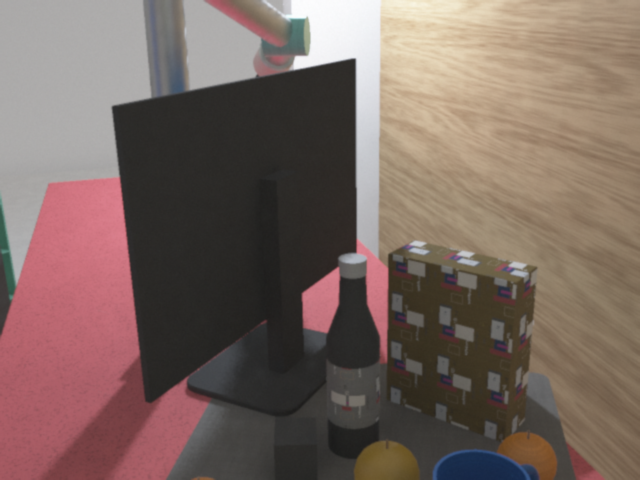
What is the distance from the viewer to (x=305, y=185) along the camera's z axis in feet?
3.300

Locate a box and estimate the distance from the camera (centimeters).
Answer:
[460, 336], 82.8 centimeters

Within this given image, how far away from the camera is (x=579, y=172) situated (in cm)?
129.3

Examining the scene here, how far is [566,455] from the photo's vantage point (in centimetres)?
80.8

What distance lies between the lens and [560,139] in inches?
52.68

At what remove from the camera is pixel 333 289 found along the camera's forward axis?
4.172ft

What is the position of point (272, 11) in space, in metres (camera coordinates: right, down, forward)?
(-0.079, -0.379, 1.189)

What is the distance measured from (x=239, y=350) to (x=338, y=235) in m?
0.237

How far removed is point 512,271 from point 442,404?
19.2cm

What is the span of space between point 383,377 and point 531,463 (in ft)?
0.942

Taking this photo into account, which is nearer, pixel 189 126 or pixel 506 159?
pixel 189 126

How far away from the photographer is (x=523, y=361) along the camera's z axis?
2.725 ft

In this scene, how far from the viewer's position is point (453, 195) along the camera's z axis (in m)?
1.805

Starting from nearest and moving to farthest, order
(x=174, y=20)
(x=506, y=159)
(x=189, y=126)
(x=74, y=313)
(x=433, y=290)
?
(x=189, y=126)
(x=433, y=290)
(x=174, y=20)
(x=74, y=313)
(x=506, y=159)

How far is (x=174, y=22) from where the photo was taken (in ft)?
3.186

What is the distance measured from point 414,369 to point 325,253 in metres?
0.273

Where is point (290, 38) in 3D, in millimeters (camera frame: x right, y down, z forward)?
(-52, -353, 1254)

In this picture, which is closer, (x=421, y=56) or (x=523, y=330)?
(x=523, y=330)
